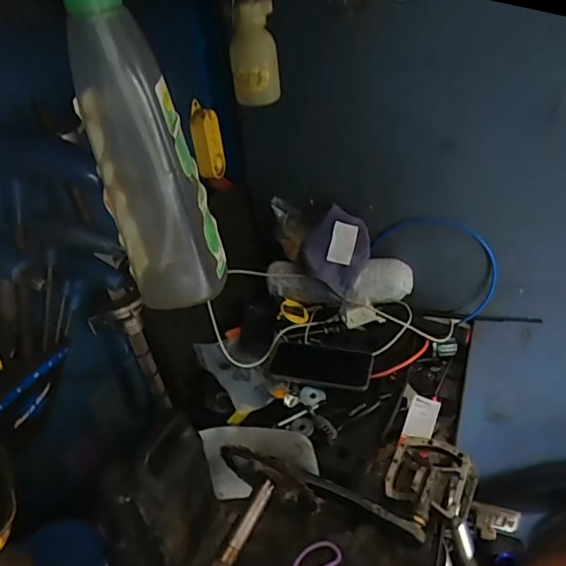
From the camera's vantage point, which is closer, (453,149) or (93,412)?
(93,412)

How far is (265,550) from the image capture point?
617 millimetres

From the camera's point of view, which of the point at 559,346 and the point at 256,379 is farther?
the point at 559,346

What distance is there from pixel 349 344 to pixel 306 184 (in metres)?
0.28

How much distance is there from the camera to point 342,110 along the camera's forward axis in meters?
0.60

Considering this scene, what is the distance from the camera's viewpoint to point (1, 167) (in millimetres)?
360

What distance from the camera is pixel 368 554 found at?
1.943 feet

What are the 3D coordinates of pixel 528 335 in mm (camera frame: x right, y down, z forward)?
(431, 93, 883)

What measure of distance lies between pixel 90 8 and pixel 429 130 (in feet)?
1.59

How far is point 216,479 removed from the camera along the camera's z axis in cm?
66.9

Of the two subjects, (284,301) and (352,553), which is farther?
(284,301)

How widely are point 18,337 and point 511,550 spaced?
121.4cm

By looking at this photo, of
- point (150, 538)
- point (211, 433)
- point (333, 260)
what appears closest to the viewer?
point (150, 538)

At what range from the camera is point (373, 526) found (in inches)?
24.04

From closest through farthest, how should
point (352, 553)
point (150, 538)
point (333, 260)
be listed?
point (150, 538), point (352, 553), point (333, 260)

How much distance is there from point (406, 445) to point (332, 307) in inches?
12.17

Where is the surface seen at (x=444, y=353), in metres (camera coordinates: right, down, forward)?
(0.268, 0.116, 0.832)

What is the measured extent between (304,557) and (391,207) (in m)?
0.55

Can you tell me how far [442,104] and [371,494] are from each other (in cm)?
47.4

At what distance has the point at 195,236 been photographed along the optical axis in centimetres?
31.2

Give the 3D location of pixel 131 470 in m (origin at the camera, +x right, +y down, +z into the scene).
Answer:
(-0.151, 0.188, 0.505)

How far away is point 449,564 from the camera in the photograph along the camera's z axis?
39.07 inches

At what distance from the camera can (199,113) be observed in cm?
78.1
